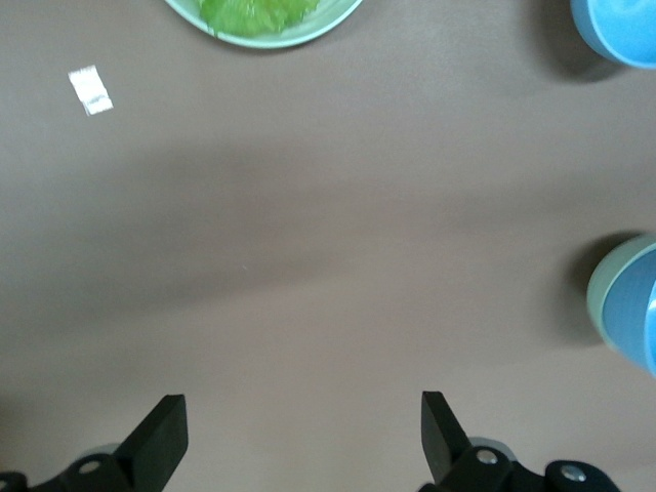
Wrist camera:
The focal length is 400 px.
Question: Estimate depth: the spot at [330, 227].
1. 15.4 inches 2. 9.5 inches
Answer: 1

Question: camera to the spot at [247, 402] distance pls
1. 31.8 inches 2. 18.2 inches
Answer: 2

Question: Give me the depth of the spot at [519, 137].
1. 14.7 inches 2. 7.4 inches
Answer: 1

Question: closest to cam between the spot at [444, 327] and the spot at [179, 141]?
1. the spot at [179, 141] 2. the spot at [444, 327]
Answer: 1

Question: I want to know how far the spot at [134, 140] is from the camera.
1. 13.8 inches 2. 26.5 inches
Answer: 1

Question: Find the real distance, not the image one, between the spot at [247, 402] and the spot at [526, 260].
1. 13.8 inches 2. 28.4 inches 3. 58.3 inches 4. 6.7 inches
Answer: 1

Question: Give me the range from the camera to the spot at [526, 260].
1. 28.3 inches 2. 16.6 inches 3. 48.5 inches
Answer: 2

